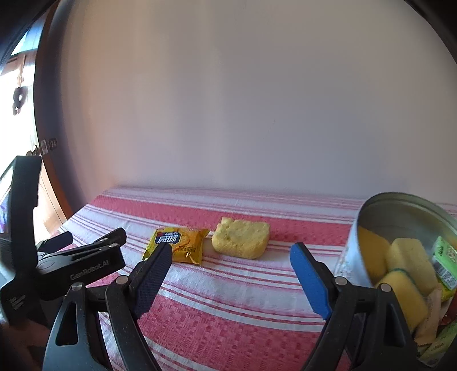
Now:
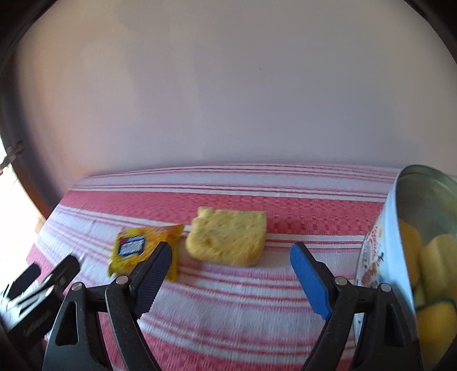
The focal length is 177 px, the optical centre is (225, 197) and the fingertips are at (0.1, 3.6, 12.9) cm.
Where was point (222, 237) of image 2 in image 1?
[237, 236]
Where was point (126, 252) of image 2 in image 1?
[163, 241]
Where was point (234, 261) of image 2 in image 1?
[245, 252]
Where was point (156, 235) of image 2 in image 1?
[189, 232]
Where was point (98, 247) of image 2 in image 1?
[132, 240]
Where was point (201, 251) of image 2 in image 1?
[223, 244]
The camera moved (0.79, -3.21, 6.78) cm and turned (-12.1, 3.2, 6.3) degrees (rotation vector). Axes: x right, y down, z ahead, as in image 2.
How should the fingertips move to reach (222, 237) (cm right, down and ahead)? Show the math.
In image 1: (237, 236)
Lens distortion: small
Corrected for the turn = (237, 236) rotated by (12.1, -3.2, -6.3) degrees = (229, 197)
Parallax in y = 197 − 237 = -40 px
Pixels from centre = 197 − 197 = 0 px
Depth = (focal length × move down − pixels from centre × move ahead) / parallax = (177 × (-3.21) − 0 × 6.78) / (-40) = (-568.17 − 0) / (-40) = -568.17 / (-40) = 14.2 cm
Right of the camera = (x − centre x) × depth / focal length = (222 − 225) × 14.2 / 177 = -0.2 cm
Down from the camera = (y − centre y) × depth / focal length = (237 − 197) × 14.2 / 177 = 3.2 cm
From the fingertips = (right, down, depth) − fingertips = (-0.2, 3.2, 14.2) − (0.1, 3.6, 12.9) = (-0.3, -0.4, 1.3) cm
Between the fingers? maybe
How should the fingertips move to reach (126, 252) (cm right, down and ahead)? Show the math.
In image 1: (163, 241)
Lens distortion: too large to triangulate
Depth by eye ≈ 14.7 cm
Right of the camera ≈ -9.7 cm
Down from the camera ≈ 5.3 cm
From the fingertips = (right, down, depth) − fingertips = (-9.7, 5.3, 14.7) − (0.1, 3.6, 12.9) = (-9.8, 1.7, 1.8) cm
Between the fingers? no
